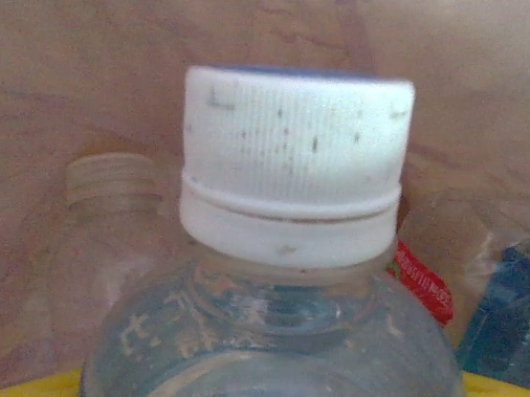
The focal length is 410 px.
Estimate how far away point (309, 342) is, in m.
0.067
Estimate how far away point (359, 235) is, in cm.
6.7
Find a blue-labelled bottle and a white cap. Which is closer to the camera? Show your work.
Blue-labelled bottle: pixel (271, 360), depth ≈ 6.5 cm
White cap: pixel (113, 173), depth ≈ 17.0 cm
Comparison: 6.5 < 17.0
Answer: blue-labelled bottle
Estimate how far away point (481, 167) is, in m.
0.136
